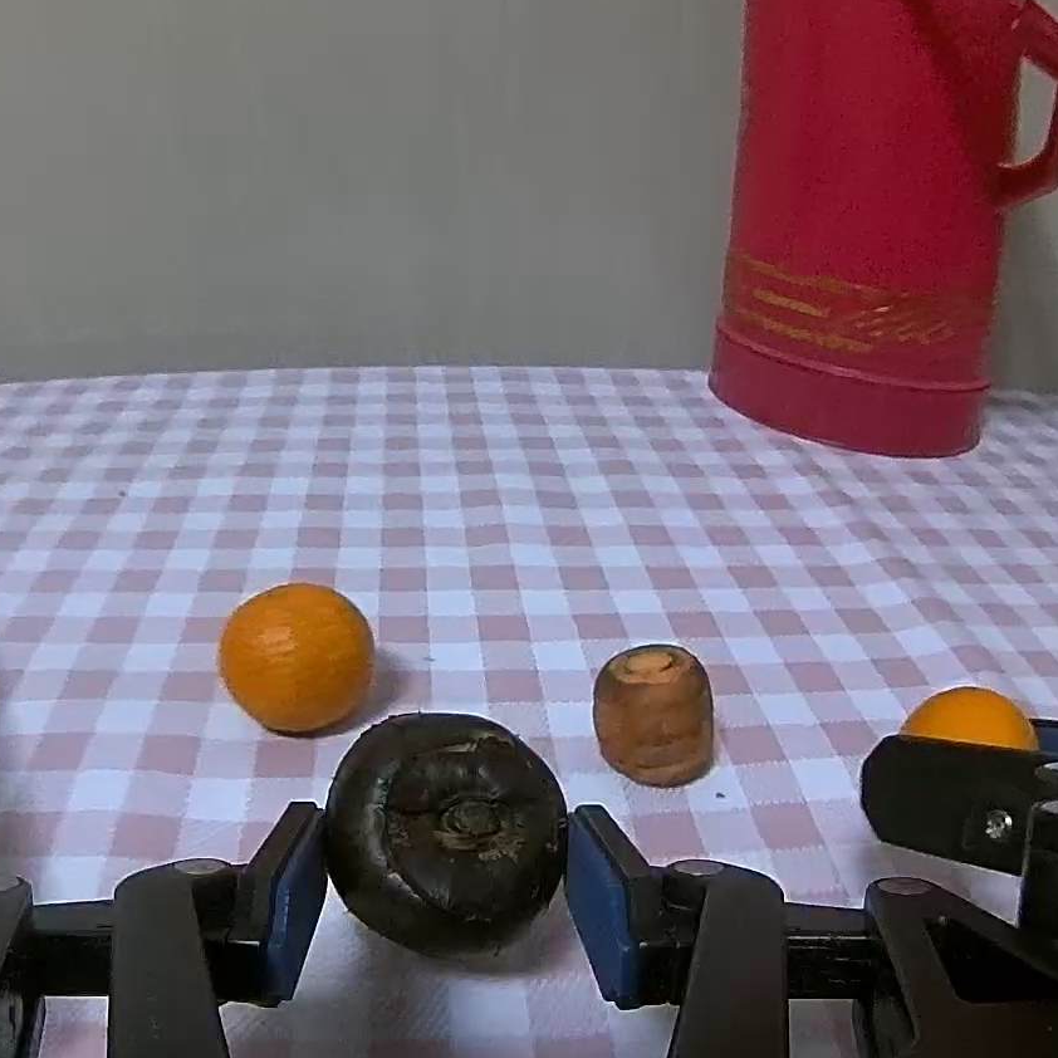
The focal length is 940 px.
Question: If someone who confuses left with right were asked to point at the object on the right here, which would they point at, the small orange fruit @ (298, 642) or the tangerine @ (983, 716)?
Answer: the small orange fruit

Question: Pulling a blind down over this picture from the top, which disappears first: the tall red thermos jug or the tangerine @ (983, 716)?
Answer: the tall red thermos jug

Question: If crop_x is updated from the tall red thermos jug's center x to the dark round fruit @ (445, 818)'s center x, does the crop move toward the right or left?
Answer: left

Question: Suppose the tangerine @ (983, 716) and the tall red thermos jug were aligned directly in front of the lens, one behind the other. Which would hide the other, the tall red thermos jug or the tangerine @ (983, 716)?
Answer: the tangerine

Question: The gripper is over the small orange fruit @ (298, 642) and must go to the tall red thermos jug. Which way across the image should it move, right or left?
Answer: right

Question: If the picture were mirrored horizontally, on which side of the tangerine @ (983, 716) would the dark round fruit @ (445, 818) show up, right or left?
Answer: right

